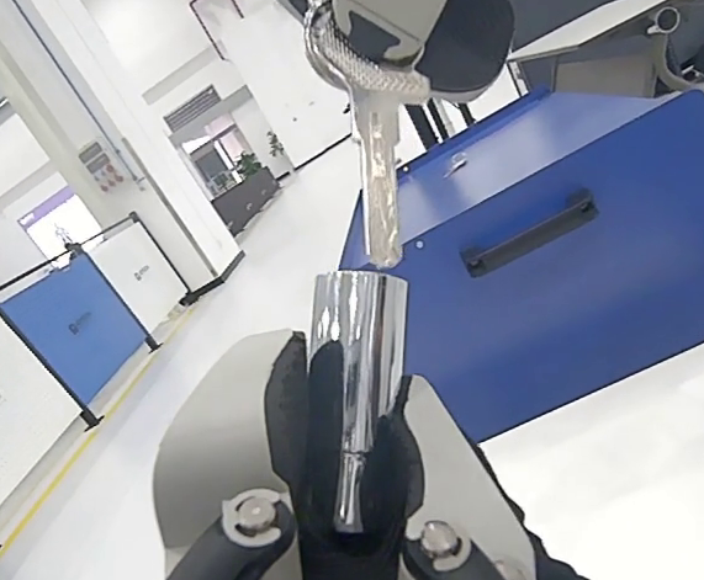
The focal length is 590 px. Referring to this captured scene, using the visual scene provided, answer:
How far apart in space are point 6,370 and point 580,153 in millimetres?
4137

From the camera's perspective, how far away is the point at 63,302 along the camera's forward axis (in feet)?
15.474

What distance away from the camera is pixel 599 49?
2.476 meters

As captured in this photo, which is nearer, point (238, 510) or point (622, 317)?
point (238, 510)

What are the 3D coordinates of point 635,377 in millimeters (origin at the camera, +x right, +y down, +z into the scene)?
(291, 88, 593)

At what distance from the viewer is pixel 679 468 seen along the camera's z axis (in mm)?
454

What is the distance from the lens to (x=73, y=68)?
16.974 feet

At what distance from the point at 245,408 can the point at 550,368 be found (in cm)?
61.3

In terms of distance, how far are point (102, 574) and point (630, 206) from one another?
89.99 inches

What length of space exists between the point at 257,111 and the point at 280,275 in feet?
11.687

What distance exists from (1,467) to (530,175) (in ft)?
12.456

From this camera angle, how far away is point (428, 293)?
2.160 feet

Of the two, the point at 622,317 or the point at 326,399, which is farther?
the point at 622,317

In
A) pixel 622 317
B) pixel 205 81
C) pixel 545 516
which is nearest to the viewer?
pixel 545 516

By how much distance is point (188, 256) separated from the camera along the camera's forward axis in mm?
6465

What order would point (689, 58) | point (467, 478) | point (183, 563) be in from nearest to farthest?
point (183, 563)
point (467, 478)
point (689, 58)

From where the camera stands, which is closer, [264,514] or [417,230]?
[264,514]

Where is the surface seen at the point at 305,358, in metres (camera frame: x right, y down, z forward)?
(-0.010, 0.014, 0.123)

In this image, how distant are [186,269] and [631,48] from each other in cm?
515.4

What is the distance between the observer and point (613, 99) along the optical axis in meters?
0.761

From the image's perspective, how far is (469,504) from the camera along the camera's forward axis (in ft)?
0.308

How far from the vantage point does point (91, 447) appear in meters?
3.785

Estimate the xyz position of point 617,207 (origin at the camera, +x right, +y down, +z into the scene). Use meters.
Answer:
(0.269, -0.083, 0.614)
